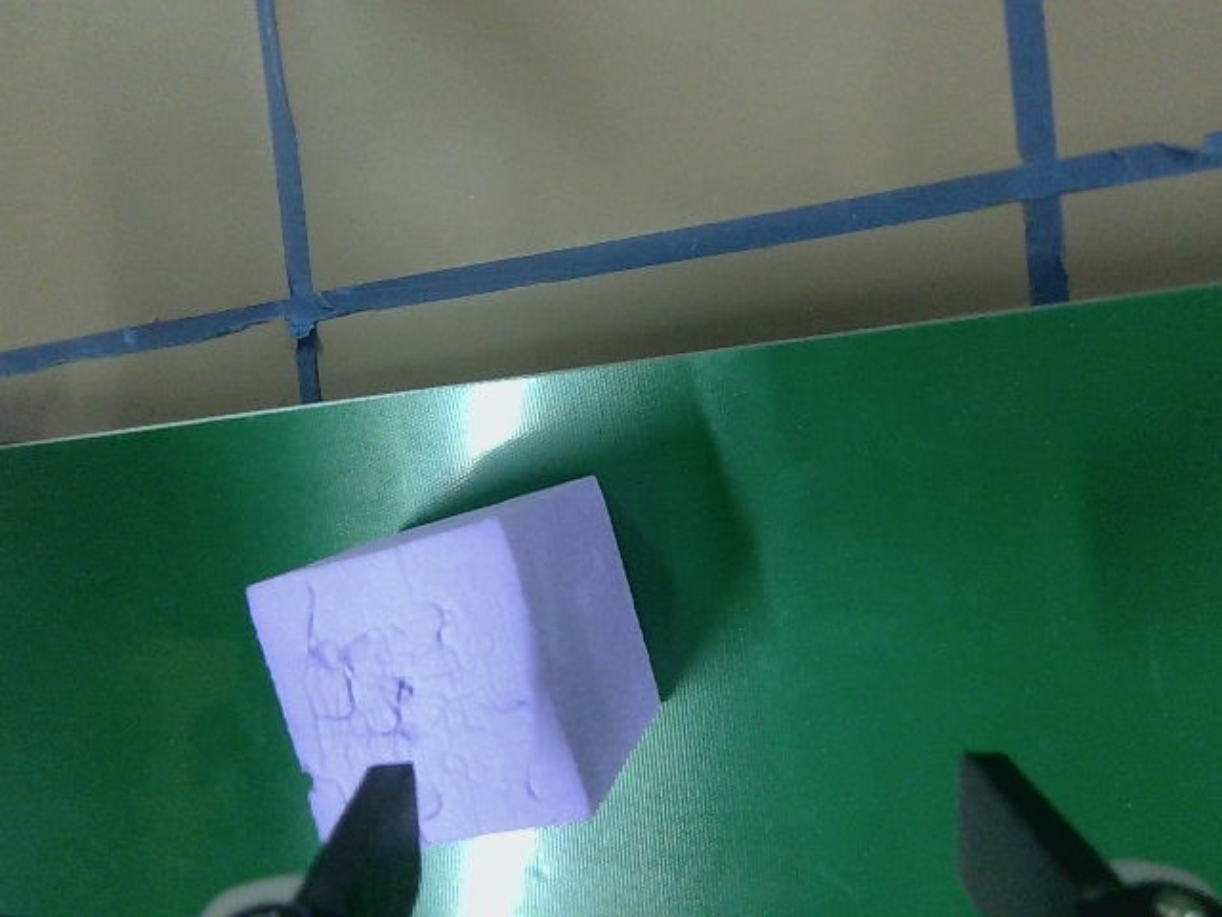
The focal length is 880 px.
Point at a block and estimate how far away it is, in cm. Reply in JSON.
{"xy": [468, 648], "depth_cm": 17.1}
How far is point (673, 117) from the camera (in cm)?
27.7
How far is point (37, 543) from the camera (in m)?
0.268
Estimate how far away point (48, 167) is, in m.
0.345
